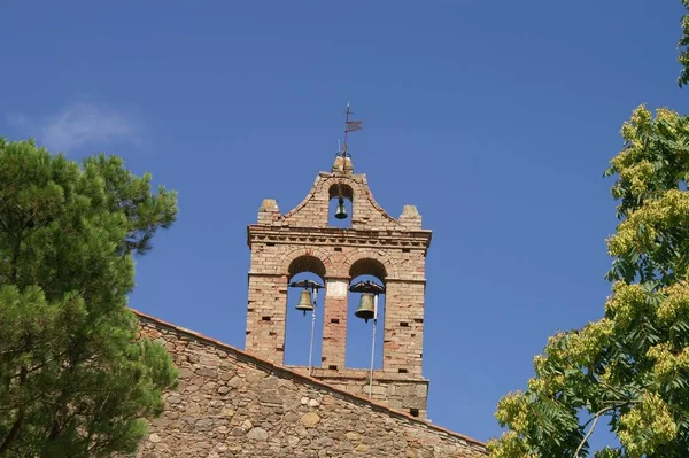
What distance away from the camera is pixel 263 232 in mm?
23234

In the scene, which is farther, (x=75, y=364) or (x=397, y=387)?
(x=397, y=387)

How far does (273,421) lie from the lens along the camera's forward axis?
15438 millimetres

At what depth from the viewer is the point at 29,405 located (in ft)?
35.3

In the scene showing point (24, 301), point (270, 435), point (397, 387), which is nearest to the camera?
point (24, 301)

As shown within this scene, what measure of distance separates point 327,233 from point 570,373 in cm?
1204

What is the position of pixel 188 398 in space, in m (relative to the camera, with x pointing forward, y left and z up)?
(15.44, 1.79, -1.95)

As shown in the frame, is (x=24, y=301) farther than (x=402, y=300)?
No

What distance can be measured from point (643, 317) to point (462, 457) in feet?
15.9

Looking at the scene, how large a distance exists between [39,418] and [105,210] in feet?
5.91

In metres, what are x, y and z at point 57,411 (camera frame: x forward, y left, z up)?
(11.06, 2.36, -1.50)

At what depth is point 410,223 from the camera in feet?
76.6

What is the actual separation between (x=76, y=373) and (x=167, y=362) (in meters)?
1.05

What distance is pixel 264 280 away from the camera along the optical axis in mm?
22797

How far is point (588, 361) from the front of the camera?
36.9 ft

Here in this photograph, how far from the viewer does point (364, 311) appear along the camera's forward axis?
2239 centimetres

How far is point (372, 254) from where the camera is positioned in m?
23.0

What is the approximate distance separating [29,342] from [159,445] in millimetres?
4915

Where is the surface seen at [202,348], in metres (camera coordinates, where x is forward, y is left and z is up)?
(15.73, 1.66, -1.40)

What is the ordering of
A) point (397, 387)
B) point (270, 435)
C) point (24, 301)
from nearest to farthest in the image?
point (24, 301)
point (270, 435)
point (397, 387)

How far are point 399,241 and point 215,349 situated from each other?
7826 millimetres

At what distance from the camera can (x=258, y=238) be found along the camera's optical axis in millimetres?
23203

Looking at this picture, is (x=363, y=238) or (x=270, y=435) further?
(x=363, y=238)
